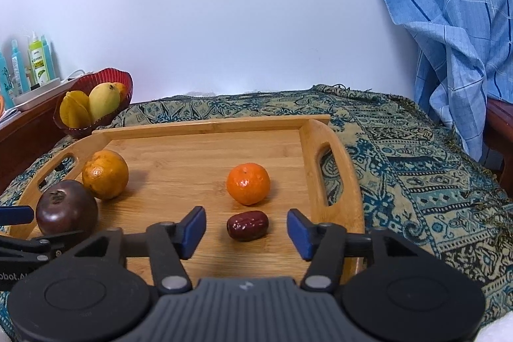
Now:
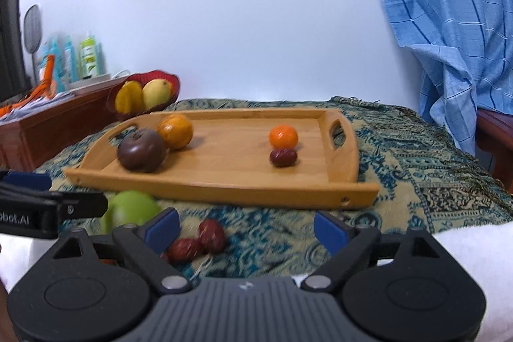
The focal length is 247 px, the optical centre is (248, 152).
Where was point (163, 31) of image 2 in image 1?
[114, 21]
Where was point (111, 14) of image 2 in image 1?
[60, 8]
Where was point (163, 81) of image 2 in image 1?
[109, 85]
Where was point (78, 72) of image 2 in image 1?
[30, 79]
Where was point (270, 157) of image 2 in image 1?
[228, 227]
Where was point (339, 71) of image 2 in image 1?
[322, 52]
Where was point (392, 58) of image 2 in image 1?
[384, 36]
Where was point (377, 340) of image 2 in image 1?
on the gripper
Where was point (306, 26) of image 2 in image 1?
[280, 1]
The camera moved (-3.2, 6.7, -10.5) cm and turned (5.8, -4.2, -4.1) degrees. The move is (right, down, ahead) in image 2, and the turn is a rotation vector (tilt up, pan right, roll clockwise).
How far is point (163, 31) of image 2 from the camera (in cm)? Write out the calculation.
Same point in image 1: (114, 21)
Lens distortion: too large to triangulate
Depth ≈ 75.5 cm
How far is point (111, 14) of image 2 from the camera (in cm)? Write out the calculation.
Same point in image 1: (60, 8)
Lens distortion: too large to triangulate
Depth ≈ 75.6 cm
